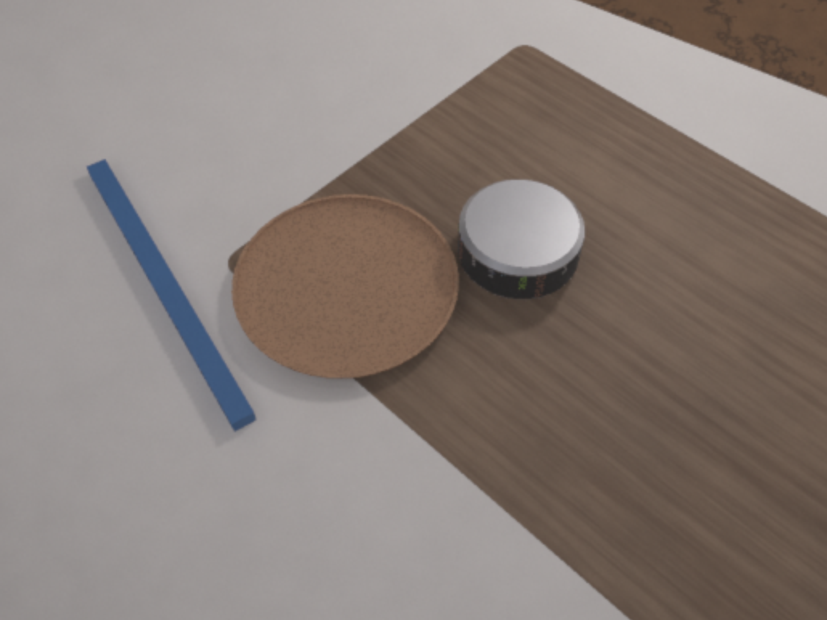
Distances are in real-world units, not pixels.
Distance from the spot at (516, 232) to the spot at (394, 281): 4 in
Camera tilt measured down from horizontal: 55 degrees
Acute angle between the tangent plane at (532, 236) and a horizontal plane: 0 degrees
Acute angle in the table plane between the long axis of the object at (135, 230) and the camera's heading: 32 degrees
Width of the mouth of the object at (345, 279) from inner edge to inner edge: 6 in
